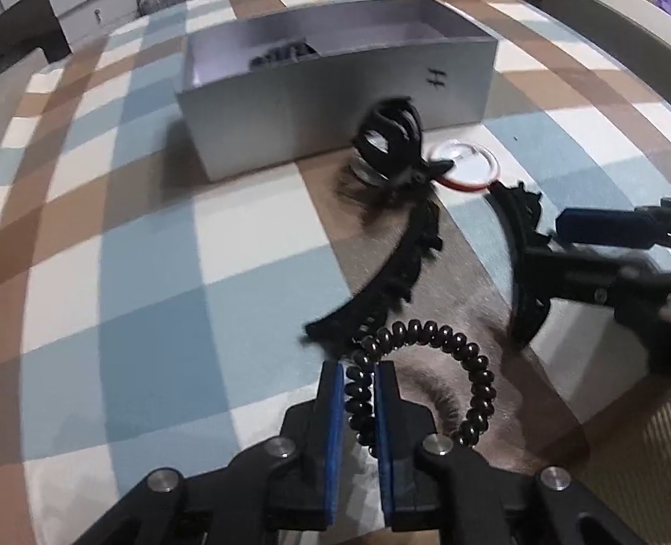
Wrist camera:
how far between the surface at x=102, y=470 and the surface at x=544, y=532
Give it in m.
My estimate is 0.168 meters.
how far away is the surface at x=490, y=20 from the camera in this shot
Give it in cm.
Looks like 34.8 centimeters.
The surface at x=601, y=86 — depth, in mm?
The camera is 269 millimeters from the surface at x=601, y=86.
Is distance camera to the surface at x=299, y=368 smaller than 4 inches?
no
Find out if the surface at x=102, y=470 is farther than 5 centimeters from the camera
yes
